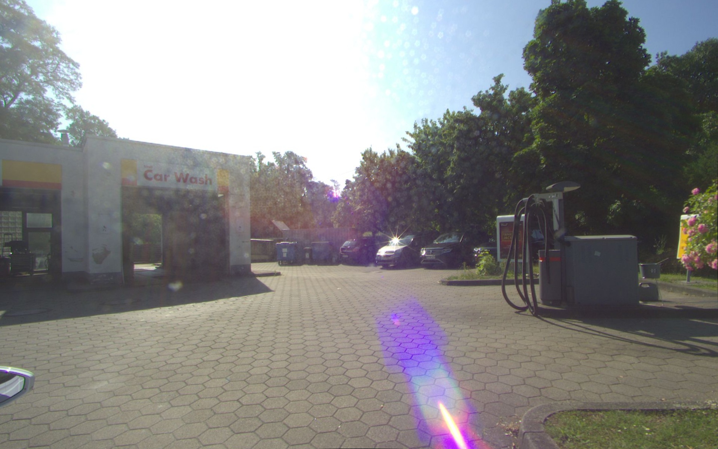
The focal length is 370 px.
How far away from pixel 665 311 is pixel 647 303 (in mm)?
617

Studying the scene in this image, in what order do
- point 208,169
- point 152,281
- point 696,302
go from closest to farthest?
1. point 696,302
2. point 152,281
3. point 208,169

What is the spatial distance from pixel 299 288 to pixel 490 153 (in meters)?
11.7

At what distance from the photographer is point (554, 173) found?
13.9m

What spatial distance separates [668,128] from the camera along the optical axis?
12.7 m

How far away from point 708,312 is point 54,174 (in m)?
17.2

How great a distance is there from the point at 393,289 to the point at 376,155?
1642 centimetres

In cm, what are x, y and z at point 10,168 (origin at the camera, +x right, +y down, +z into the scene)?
(-1105, -192, 1163)

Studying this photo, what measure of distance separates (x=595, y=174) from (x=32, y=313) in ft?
57.6

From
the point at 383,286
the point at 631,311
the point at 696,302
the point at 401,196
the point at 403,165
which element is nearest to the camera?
the point at 631,311

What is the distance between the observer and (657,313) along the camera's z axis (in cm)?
562

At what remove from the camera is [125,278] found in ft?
38.5

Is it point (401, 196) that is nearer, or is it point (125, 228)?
point (125, 228)

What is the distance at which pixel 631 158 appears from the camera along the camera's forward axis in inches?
497

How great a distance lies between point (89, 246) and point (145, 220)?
171 feet

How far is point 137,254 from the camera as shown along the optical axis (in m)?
30.4

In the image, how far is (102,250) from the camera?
1146 cm

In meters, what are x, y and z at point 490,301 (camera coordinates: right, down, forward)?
(2.72, 1.39, 7.65)

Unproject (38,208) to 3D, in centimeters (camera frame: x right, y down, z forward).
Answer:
(-1631, -113, 1866)

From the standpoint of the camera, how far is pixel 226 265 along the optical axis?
46.7 ft

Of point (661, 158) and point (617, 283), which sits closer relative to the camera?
point (617, 283)

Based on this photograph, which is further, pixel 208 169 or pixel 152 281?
pixel 208 169

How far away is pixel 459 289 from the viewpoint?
373 inches
